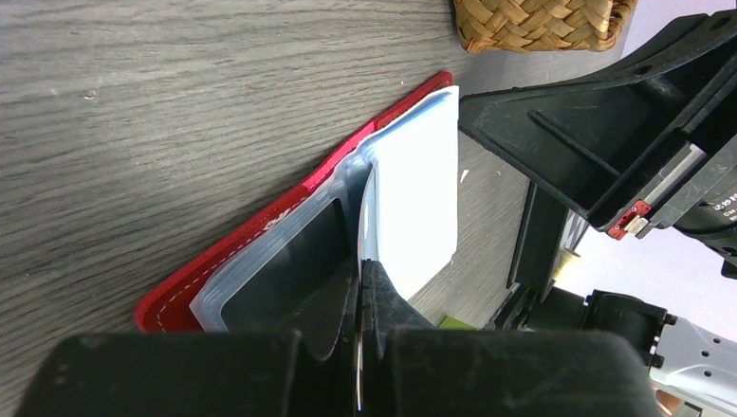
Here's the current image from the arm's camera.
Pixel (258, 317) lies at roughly 13.3 cm from the camera.
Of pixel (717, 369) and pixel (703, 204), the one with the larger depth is pixel (717, 369).
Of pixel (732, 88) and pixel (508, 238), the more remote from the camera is pixel (508, 238).
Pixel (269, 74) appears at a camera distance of 11.2 cm.
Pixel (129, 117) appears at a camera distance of 8.6 cm.
